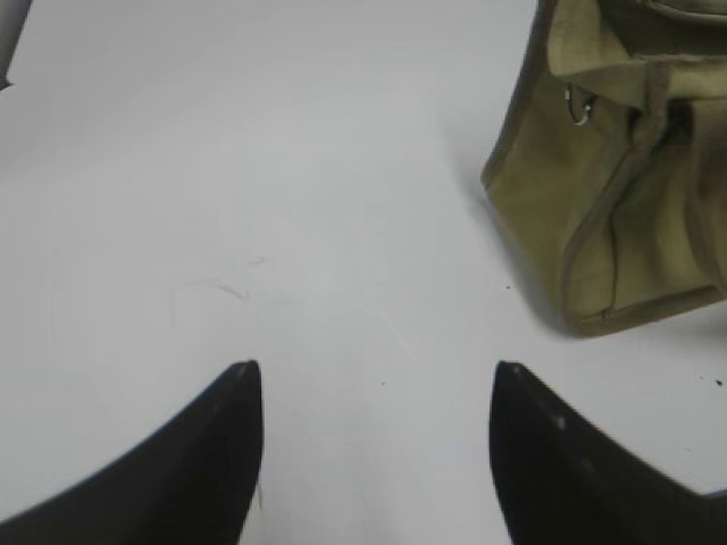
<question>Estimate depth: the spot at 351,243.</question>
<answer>45.1 cm.</answer>
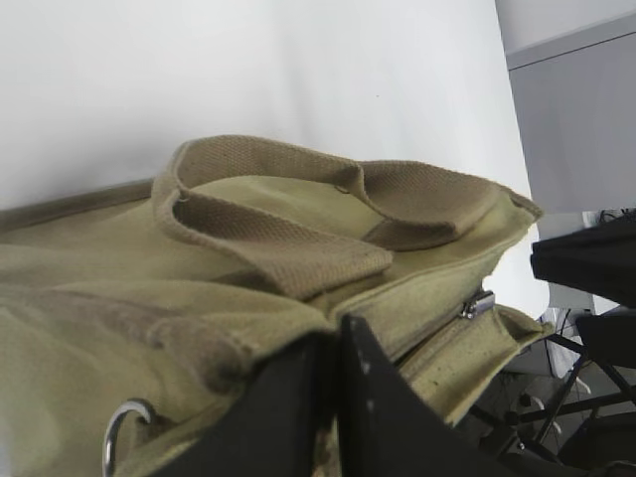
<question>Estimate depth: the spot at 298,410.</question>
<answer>7.7 cm.</answer>
